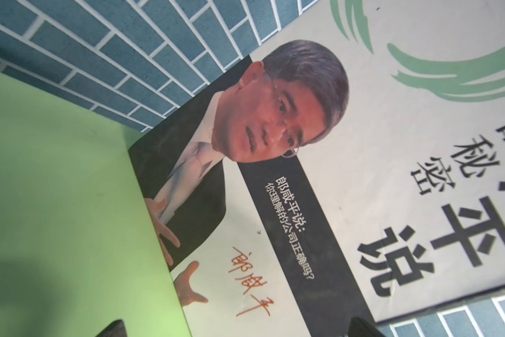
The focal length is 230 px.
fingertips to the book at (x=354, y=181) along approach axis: 58 millimetres
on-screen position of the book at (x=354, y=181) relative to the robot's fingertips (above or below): above
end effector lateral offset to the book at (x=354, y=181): right 69 millimetres
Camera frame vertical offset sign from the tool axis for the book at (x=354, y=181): up
